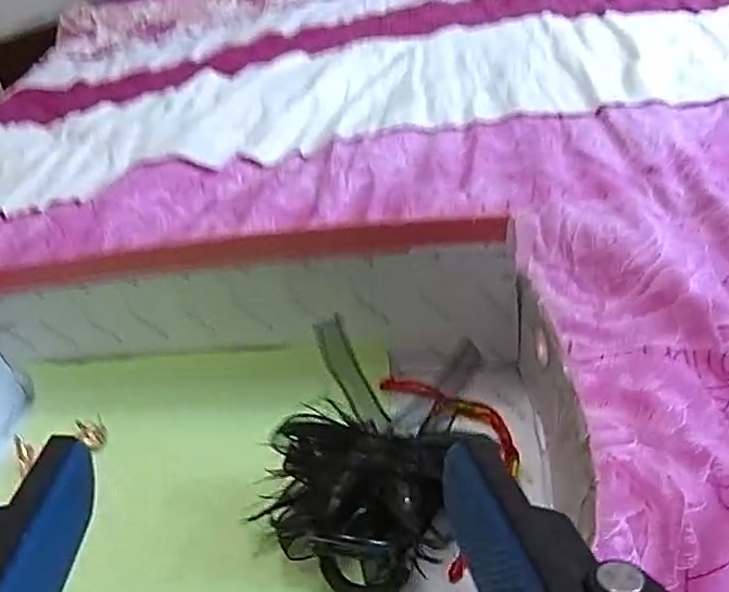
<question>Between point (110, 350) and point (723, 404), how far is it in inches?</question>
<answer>Approx. 11 in.</answer>
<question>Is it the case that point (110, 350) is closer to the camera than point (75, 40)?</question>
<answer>Yes.</answer>
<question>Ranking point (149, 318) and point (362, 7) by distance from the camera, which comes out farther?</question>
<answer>Point (362, 7).</answer>
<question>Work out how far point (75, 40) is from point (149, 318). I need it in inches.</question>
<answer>Approx. 47 in.</answer>
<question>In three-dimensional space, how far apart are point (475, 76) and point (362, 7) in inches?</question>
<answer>Approx. 17 in.</answer>
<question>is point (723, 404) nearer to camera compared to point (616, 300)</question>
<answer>Yes.</answer>
